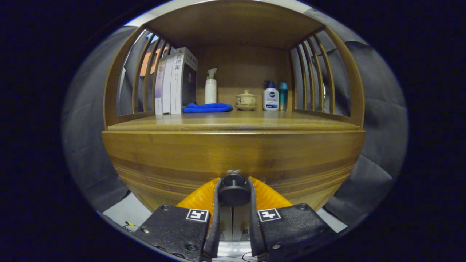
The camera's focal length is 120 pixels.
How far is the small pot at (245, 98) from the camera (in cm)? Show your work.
Actual size ≈ 6.9 cm
Edge pixels: (236, 97), (256, 97)
Apparent size = 256 - 236 = 20 px
Depth = focal length · actual size / apparent size = 120 · 6.9 / 20 = 41.4 cm
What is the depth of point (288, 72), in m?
0.420
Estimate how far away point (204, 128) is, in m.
0.136
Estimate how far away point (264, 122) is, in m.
0.155
